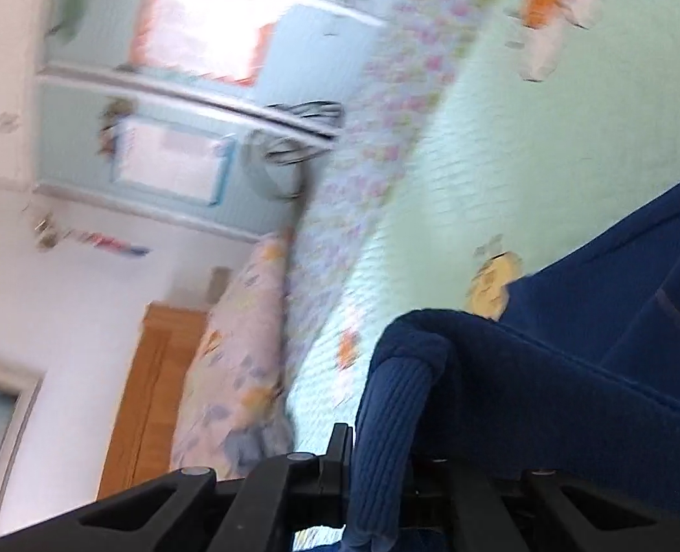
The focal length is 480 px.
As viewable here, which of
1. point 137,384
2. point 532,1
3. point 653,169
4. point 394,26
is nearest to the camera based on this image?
point 653,169

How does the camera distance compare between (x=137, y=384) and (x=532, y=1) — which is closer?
(x=532, y=1)

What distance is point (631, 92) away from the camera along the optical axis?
25.4cm

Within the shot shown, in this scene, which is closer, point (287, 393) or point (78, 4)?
point (287, 393)

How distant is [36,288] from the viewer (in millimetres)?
1994

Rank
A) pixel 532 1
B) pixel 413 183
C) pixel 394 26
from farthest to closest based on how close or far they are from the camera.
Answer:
pixel 394 26 > pixel 413 183 > pixel 532 1

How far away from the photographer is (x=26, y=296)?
6.367 feet

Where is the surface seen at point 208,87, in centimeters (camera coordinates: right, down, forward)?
(-65.4, -93.9, 221.8)

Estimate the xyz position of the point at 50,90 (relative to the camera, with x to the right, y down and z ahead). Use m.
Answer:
(-1.542, -1.015, 2.108)

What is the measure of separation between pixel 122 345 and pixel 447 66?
1845 mm

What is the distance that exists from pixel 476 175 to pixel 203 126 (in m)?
2.173

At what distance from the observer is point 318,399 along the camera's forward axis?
0.823 meters

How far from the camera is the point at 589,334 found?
232 mm

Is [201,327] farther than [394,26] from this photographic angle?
Yes

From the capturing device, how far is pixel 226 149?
244.1cm

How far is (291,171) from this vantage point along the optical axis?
2.541 m

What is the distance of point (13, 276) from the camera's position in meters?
1.987

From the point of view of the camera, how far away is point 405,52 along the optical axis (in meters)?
0.874

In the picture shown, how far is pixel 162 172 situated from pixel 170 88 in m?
0.492

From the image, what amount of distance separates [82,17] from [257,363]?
1.949 metres

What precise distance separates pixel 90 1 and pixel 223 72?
0.804 meters

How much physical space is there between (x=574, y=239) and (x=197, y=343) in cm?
178.8

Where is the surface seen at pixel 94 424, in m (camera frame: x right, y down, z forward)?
(-0.973, 0.560, 1.660)
